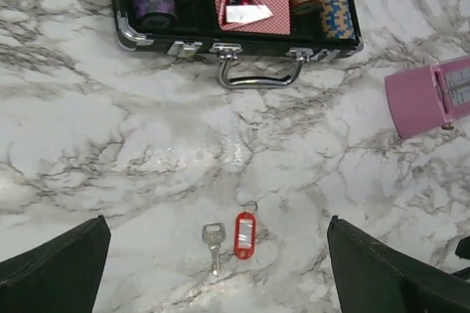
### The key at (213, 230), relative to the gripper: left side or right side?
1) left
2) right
1

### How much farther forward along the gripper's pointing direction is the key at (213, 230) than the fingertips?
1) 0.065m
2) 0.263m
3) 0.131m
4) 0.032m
3

